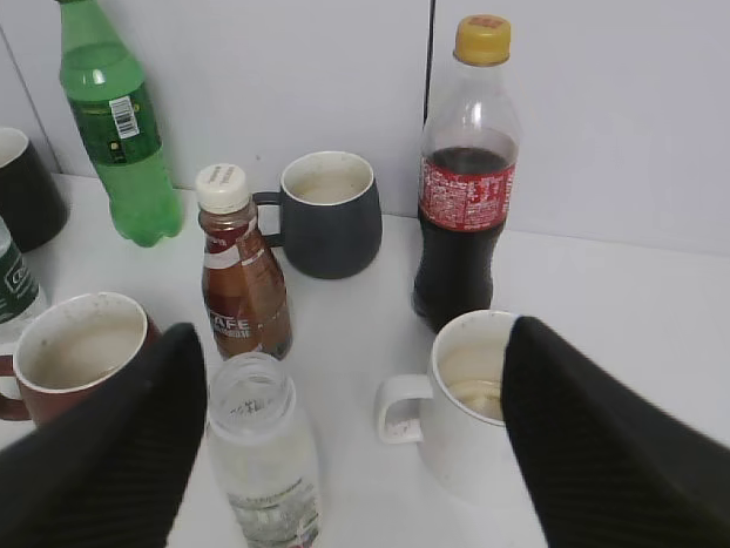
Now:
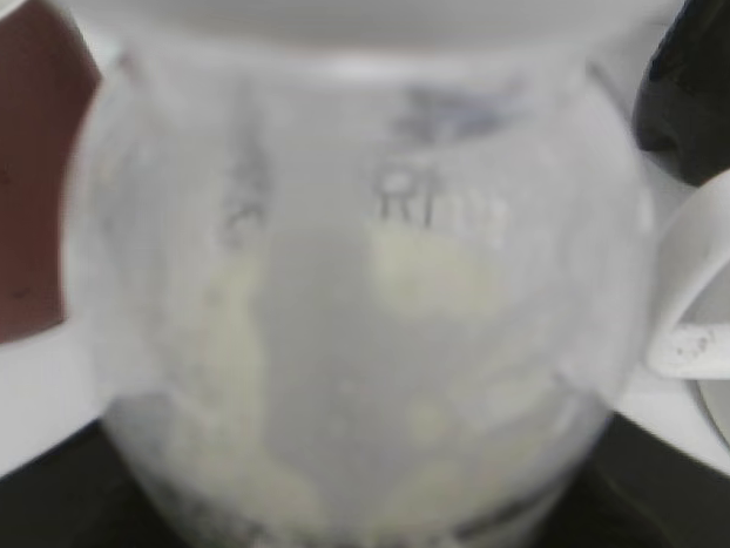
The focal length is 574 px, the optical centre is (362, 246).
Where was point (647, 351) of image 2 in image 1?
[379, 433]
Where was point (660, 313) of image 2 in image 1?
[377, 421]
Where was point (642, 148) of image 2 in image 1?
[416, 313]
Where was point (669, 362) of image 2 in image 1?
[391, 438]
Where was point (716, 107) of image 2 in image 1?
[436, 306]
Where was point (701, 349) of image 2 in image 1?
[404, 431]
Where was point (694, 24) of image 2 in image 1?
[422, 270]
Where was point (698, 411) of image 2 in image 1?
[417, 449]
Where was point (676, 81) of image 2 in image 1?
[421, 292]
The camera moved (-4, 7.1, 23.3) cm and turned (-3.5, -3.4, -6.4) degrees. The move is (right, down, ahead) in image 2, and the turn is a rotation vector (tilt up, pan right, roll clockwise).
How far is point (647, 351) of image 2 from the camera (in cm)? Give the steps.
In image 1: (379, 433)
Lens distortion: small
With the camera's turn undone = (379, 433) rotated by (3.5, 3.4, 6.4) degrees = (394, 398)
Disparity in x = 394 - 647 = -253 px
Pixels from centre = 394 - 362 = 32 px
Depth = (focal length * move right - pixels from centre * move ahead) / disparity = (574 * (-4) - 32 * 23.3) / (-253) = (-2296 - 745.6) / (-253) = -3041.6 / (-253) = 12.0 cm
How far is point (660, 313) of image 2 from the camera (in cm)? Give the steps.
In image 1: (377, 421)
Lens distortion: small
With the camera's turn undone = (377, 421) rotated by (3.5, 3.4, 6.4) degrees = (393, 386)
Disparity in x = 393 - 660 = -267 px
Pixels from centre = 393 - 362 = 31 px
Depth = (focal length * move right - pixels from centre * move ahead) / disparity = (574 * (-4) - 31 * 23.3) / (-267) = (-2296 - 722.3) / (-267) = -3018.3 / (-267) = 11.3 cm
